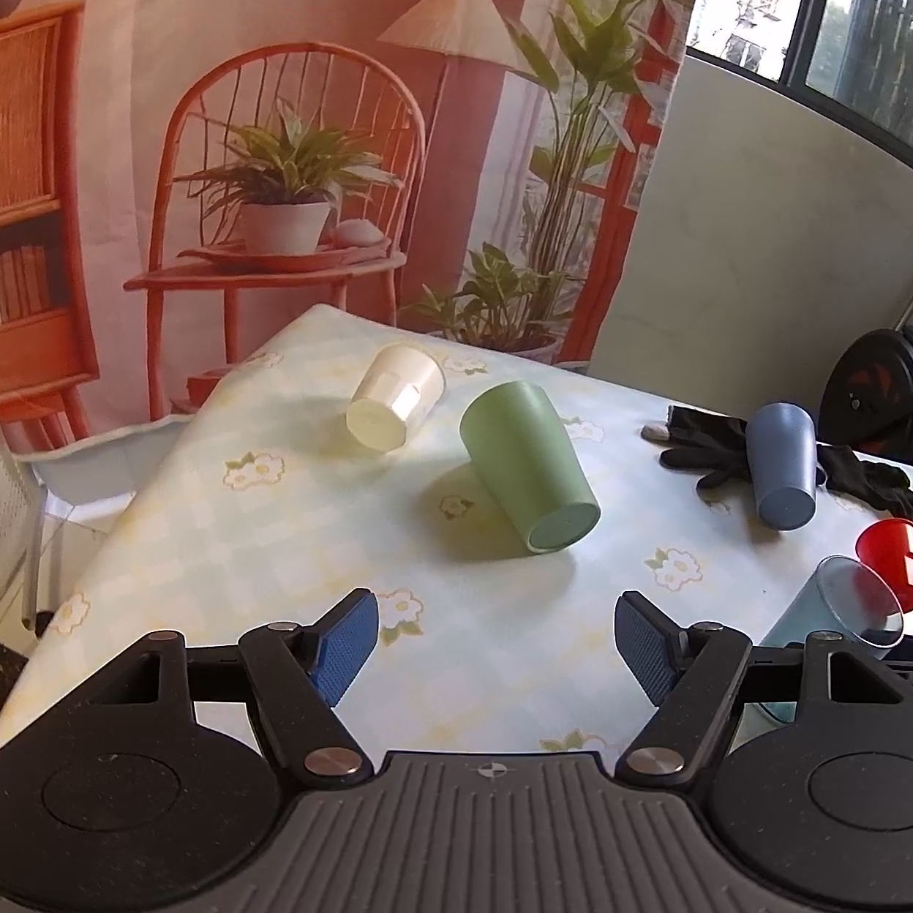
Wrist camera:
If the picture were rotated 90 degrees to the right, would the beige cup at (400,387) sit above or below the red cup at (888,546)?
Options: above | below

above

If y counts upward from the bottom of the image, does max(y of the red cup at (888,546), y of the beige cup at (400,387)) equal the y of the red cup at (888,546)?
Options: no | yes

no

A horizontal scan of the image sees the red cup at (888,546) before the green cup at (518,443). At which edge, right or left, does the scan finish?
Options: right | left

left

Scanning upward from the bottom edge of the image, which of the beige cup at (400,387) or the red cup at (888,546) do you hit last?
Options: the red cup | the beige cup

the beige cup

